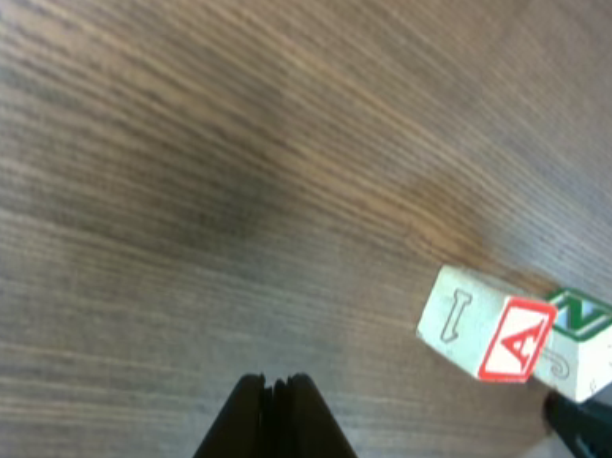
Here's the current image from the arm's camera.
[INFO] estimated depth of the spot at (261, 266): 15 centimeters
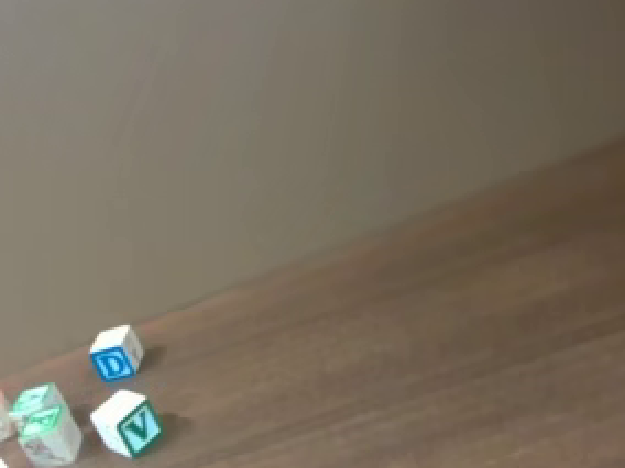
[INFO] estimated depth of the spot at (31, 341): 61 centimeters
